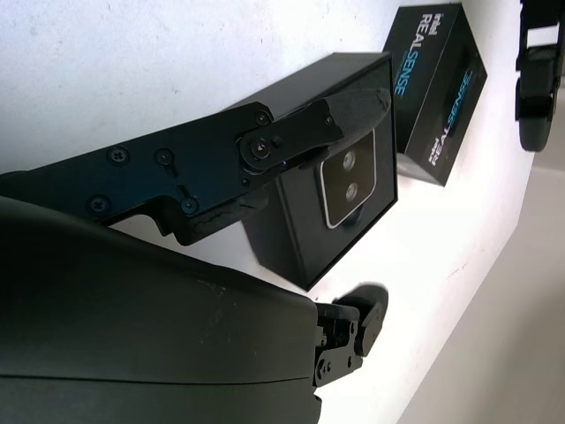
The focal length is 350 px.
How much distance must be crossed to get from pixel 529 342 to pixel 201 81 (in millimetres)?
832

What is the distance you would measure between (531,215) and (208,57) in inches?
33.99

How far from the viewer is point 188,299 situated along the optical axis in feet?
0.205

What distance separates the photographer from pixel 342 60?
16.8cm

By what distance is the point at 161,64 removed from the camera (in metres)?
0.126

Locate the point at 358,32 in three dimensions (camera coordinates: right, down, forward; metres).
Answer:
(0.038, -0.099, 0.190)

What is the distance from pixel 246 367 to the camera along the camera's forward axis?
7.3 centimetres

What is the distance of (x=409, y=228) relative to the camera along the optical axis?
13.41 inches

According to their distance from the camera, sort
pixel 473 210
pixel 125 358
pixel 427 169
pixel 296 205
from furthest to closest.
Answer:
pixel 473 210 > pixel 427 169 > pixel 296 205 > pixel 125 358

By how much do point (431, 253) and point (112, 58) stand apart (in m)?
0.390

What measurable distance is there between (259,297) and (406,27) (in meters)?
0.190

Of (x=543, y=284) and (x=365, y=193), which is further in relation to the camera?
(x=543, y=284)

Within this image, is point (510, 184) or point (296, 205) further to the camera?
point (510, 184)

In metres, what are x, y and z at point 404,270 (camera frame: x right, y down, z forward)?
(0.123, 0.062, 0.372)

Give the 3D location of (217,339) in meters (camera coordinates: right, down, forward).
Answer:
(-0.014, 0.025, 0.067)

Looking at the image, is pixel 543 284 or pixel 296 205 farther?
pixel 543 284

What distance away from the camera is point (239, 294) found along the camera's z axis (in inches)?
2.82

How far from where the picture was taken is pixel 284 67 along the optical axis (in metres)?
0.165

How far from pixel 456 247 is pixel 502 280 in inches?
13.86

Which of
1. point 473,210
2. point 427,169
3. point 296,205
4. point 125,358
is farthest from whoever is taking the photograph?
point 473,210

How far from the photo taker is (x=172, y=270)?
0.200ft

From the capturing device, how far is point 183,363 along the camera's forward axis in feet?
0.203
